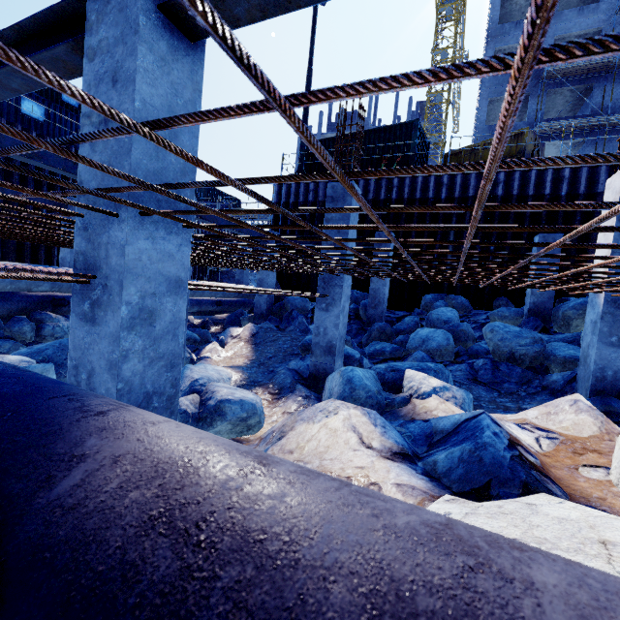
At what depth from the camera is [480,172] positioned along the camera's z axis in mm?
12312

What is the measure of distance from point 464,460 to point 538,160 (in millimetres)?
2307

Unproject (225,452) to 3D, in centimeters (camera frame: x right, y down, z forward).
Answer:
(-19, 33, 71)

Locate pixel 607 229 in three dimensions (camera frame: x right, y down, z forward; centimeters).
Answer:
(145, -39, 151)

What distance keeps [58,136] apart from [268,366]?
17.5 meters

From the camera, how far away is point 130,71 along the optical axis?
2158mm

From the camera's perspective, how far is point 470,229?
62.3 inches

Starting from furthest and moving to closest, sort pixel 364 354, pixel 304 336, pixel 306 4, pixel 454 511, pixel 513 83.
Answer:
pixel 304 336 → pixel 364 354 → pixel 306 4 → pixel 454 511 → pixel 513 83

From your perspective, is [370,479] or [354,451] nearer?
[370,479]

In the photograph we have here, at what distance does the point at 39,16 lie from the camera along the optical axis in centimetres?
285

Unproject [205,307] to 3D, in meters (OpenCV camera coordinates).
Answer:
(-4.62, -0.11, 13.75)

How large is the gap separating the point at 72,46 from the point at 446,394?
574cm

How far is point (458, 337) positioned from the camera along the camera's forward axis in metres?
8.79

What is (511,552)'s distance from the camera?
503 millimetres

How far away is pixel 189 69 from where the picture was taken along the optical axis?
253 centimetres

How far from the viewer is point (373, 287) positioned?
37.8 ft

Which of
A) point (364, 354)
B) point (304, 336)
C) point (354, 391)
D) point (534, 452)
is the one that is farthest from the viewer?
point (304, 336)

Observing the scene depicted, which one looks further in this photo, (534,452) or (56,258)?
(56,258)

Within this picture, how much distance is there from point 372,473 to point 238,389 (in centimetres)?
322

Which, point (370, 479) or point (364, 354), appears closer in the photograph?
point (370, 479)

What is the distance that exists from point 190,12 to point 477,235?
45.5 feet

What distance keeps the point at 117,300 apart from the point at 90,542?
6.80ft

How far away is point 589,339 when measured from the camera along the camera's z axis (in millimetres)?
5312
